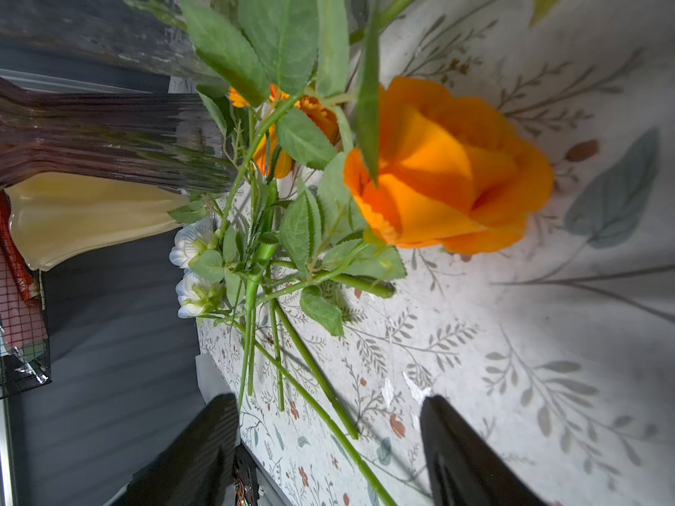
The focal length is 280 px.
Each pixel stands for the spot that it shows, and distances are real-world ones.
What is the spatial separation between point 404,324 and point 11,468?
0.860m

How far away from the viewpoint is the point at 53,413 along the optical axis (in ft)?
1.952

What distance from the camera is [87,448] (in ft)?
2.037

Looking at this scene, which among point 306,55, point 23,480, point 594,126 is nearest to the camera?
point 594,126

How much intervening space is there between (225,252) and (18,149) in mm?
196

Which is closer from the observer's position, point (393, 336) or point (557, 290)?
point (557, 290)

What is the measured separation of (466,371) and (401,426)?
2.54 inches

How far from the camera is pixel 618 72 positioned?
3.33 inches

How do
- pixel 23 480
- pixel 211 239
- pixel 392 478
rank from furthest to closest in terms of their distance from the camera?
pixel 23 480
pixel 211 239
pixel 392 478

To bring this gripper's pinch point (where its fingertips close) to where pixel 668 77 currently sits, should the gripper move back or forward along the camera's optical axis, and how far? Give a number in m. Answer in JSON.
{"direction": "back", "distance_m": 0.018}

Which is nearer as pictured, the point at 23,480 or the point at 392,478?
the point at 392,478

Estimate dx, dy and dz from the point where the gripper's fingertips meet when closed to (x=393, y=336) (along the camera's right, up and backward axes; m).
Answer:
(0.034, 0.003, -0.075)

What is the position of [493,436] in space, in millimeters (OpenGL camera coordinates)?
(69, -76, -129)

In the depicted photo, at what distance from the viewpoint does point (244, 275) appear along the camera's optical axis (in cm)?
26.8

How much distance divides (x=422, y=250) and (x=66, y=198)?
442mm

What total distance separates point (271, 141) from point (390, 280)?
121 mm

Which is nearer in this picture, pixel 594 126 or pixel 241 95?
pixel 594 126

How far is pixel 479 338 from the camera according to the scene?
0.423 feet

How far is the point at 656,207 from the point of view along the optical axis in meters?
0.082

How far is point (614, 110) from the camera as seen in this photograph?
86mm

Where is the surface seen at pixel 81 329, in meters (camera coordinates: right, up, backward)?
(-0.575, -0.160, -0.626)

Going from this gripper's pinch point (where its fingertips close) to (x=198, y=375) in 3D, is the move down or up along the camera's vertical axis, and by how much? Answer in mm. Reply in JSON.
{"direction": "down", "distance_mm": 195}

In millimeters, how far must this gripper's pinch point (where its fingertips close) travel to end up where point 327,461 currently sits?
200

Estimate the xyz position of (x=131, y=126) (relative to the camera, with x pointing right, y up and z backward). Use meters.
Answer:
(-0.202, 0.116, -0.271)

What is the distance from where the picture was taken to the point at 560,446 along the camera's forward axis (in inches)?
4.28

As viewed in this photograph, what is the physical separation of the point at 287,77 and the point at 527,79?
0.104 metres

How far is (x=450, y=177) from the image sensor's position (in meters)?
0.083
